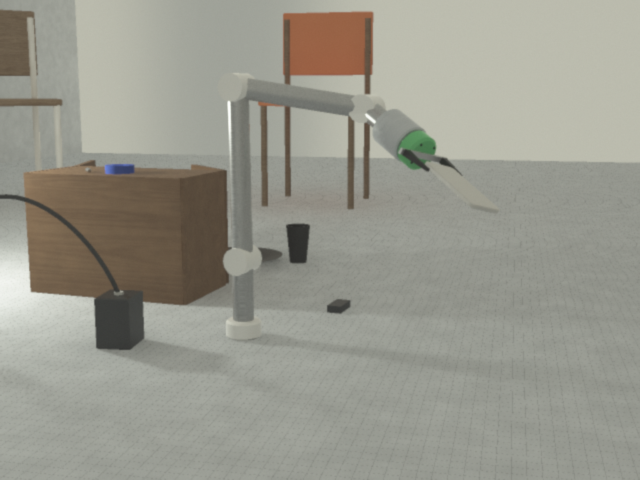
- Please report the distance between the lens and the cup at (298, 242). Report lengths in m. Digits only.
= 2.35
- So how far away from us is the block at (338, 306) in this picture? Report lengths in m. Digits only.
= 1.82
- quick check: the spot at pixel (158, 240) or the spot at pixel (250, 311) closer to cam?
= spot at pixel (250, 311)
